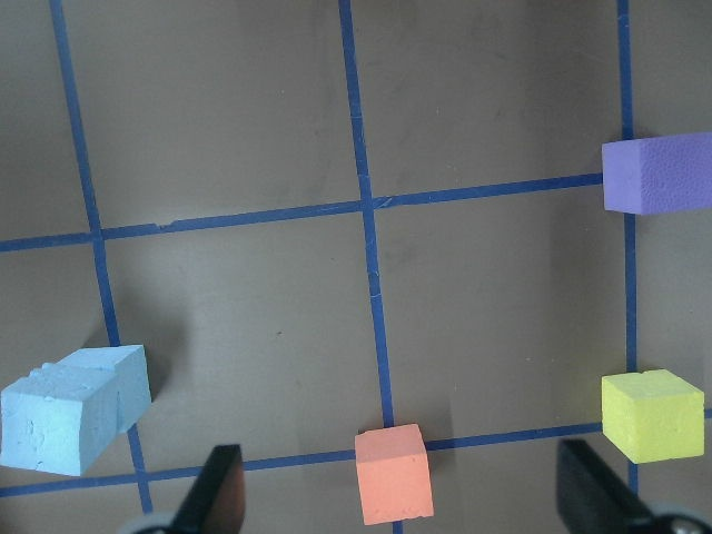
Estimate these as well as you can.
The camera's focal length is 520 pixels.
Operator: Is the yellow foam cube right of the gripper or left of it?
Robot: Right
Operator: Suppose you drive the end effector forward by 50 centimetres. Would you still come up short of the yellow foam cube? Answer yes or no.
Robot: No
